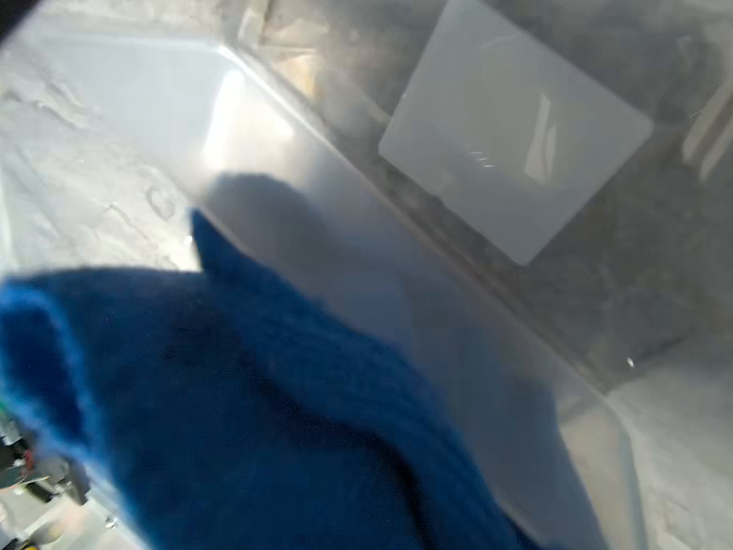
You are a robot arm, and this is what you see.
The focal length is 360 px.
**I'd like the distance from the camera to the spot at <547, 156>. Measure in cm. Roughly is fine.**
7 cm.

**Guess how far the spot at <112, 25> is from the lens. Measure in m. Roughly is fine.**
0.11 m.

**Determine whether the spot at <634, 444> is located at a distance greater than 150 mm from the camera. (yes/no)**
No.

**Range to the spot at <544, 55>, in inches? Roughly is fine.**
3 in.

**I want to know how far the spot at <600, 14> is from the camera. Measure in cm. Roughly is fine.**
6 cm.

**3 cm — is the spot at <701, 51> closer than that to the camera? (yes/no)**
No.

